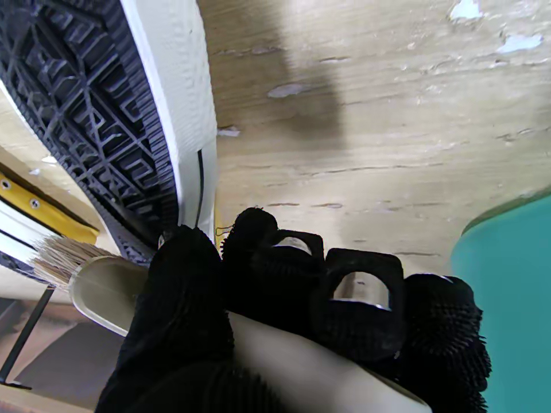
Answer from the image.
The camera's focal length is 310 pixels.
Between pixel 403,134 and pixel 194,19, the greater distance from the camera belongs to pixel 403,134.
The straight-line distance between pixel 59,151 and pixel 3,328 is 76.0 centimeters.
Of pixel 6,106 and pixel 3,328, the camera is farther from pixel 3,328.
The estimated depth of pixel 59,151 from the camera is 13.0 centimeters.
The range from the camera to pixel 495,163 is 15.7 centimeters.
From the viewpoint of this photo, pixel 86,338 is 60.4 centimeters away.
